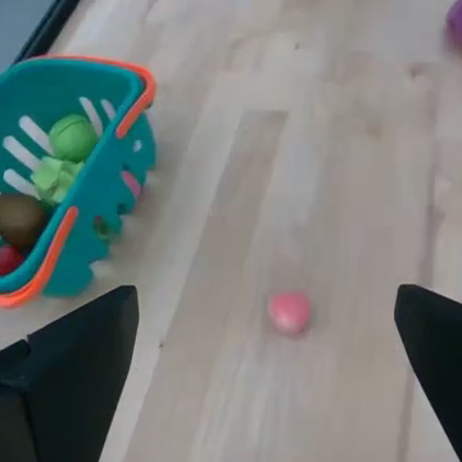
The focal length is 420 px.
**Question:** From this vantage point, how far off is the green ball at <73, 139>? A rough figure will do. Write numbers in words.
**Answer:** Forty-one centimetres

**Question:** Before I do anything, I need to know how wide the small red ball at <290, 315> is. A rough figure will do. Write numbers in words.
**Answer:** Three centimetres

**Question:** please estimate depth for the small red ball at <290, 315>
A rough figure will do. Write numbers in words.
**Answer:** Thirty-one centimetres

